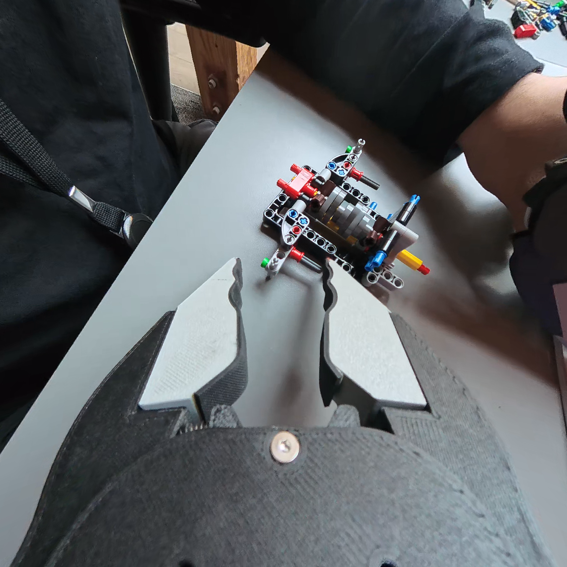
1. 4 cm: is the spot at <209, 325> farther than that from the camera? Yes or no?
yes
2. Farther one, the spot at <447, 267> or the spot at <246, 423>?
the spot at <447, 267>
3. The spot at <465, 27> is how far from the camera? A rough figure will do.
14 cm
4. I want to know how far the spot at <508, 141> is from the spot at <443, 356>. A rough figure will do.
14 cm
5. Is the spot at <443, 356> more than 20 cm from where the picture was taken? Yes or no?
no
